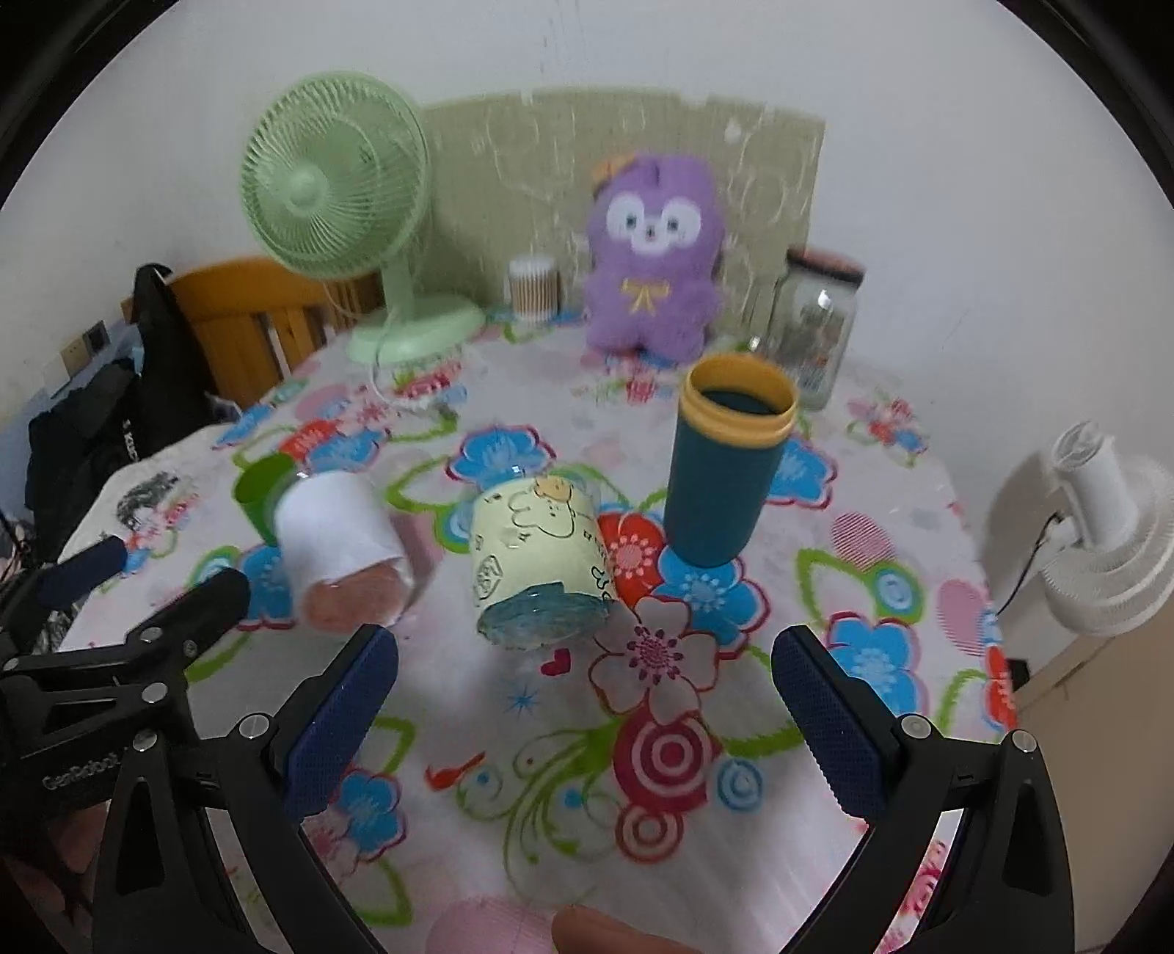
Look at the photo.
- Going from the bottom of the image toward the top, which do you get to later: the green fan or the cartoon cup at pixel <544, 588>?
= the green fan
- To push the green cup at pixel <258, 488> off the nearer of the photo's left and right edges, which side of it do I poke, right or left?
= right
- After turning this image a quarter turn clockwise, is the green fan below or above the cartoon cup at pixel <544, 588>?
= above
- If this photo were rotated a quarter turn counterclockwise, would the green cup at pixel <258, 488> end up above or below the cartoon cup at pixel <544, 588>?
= below
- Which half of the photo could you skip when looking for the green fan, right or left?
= right
